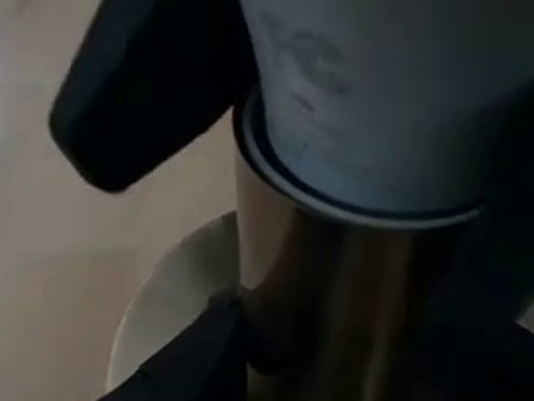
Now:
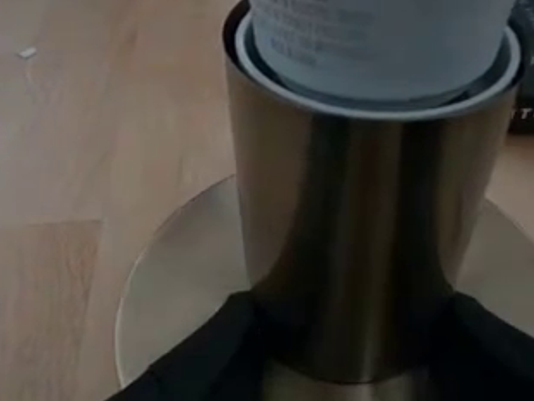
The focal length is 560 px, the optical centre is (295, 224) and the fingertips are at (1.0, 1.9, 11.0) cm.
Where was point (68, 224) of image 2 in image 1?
[109, 252]
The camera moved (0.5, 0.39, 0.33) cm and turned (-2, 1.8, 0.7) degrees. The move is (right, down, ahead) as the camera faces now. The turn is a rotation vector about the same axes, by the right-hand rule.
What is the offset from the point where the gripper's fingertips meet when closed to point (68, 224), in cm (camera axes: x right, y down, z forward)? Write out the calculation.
In image 1: (109, 252)
Lens distortion: small
Without the rotation = (109, 252) rotated by (2, -1.8, -0.7) degrees = (90, 235)
Shift in x = 90 - 68 = 22 px
Pixels from centre = 90 - 295 = -205 px
Depth = (focal length * move right - pixels from centre * move ahead) / shift = (560 * 0.5 - (-205) * 0.33) / 22 = (280 - (-67.65)) / 22 = 347.65 / 22 = 15.8 cm
Right of the camera = (x - centre x) * depth / focal length = (68 - 295) * 15.8 / 560 = -6.4 cm
Down from the camera = (y - centre y) * depth / focal length = (224 - 224) * 15.8 / 560 = 0.0 cm
From the fingertips = (right, down, depth) - fingertips = (-6.4, 0.0, 15.8) - (1.0, 1.9, 11.0) = (-7.4, -1.9, 4.8) cm
Between the fingers? no
